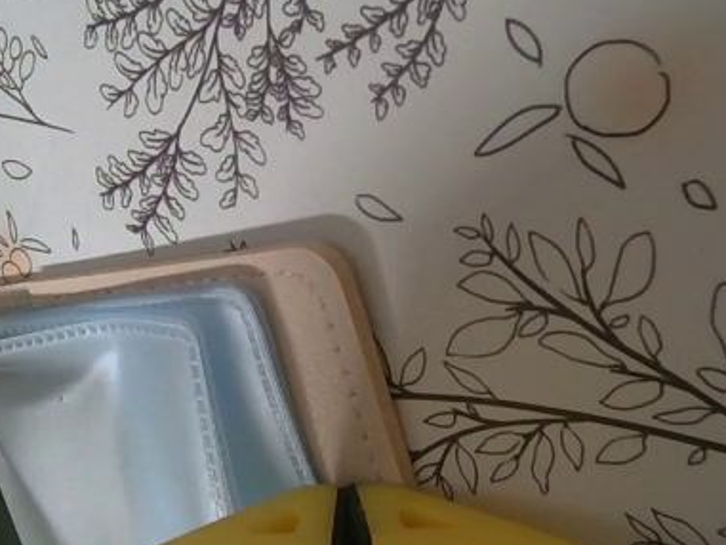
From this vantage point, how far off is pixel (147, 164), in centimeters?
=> Approximately 9.6 cm.
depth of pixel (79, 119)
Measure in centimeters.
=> Approximately 10.0 cm.
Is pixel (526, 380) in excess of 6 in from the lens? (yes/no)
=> No.
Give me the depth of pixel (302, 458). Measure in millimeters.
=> Approximately 94 mm.
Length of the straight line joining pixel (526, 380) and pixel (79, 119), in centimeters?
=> Approximately 6.8 cm.
